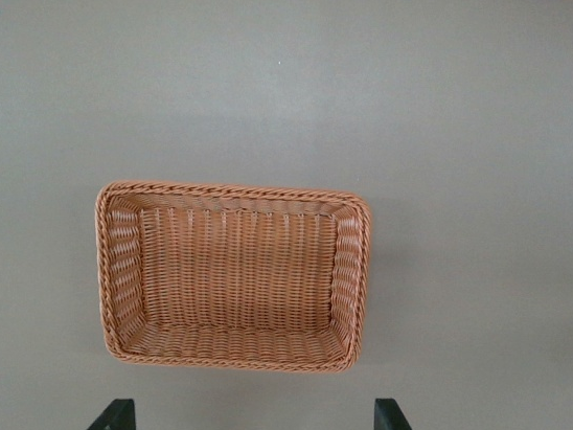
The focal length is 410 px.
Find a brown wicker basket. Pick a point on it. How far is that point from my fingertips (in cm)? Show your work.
Where the fingertips would meet: pixel (255, 407), depth: about 16.4 cm
Brown wicker basket: pixel (239, 276), depth: about 58.2 cm
Forward = object depth - fingertip depth = 58.2 - 16.4 = 41.8 cm
Right of the fingertips: about -4.9 cm
Down from the fingertips: about -3.1 cm
Total distance = sqrt(forward^2 + right^2 + down^2) = sqrt(41.8^2 + (-4.9)^2 + (-3.1)^2) = 42.2 cm
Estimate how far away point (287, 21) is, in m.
0.51
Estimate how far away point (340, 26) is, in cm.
51.0
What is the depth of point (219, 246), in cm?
57.1
